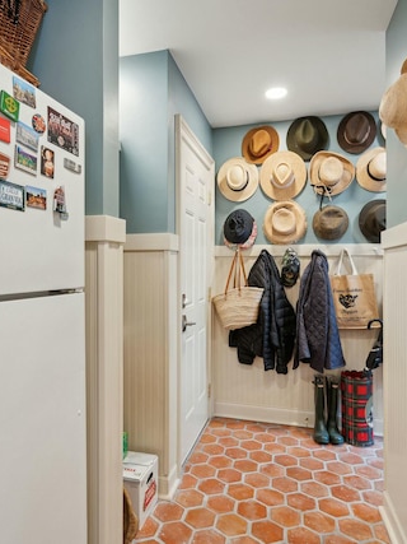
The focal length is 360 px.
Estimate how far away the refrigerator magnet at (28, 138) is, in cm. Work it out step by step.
Endpoints: (17, 122), (37, 151)
True span ~ 8.5 cm
Span in the image = sqrt((37 - 17)**2 + (151 - 122)**2) = 35 px
Depth = focal length * true span / span in the image = 360 * 8.5 / 35 = 87.4 cm
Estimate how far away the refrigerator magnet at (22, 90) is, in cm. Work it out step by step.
Endpoints: (12, 76), (34, 108)
True span ~ 9.2 cm
Span in the image = sqrt((34 - 12)**2 + (108 - 76)**2) = 39 px
Depth = focal length * true span / span in the image = 360 * 9.2 / 39 = 84.9 cm
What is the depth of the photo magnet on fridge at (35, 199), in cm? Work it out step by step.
Endpoints: (35, 187), (35, 209)
True span ~ 5.6 cm
Span in the image = 209 - 187 = 22 px
Depth = focal length * true span / span in the image = 360 * 5.6 / 22 = 91.6 cm
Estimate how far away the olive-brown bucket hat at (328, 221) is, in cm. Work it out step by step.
Endpoints: (311, 223), (349, 223)
True span ~ 28.0 cm
Span in the image = 349 - 311 = 38 px
Depth = focal length * true span / span in the image = 360 * 28.0 / 38 = 265.3 cm
